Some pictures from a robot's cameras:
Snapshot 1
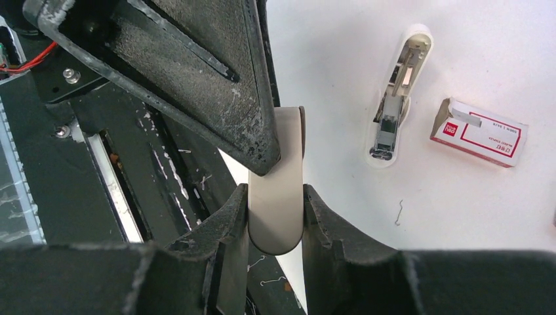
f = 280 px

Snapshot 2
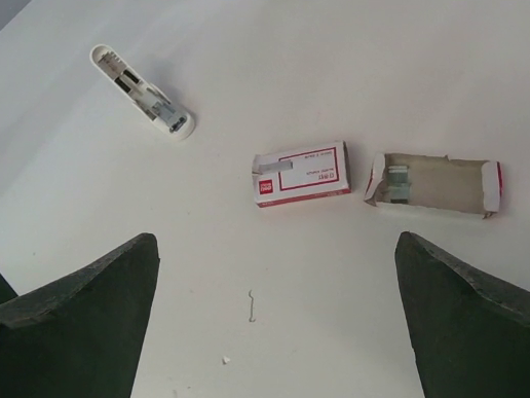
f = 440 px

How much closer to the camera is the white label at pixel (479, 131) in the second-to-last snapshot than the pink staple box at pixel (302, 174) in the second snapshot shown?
7.6 cm
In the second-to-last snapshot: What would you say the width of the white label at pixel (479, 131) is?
~3.8 cm
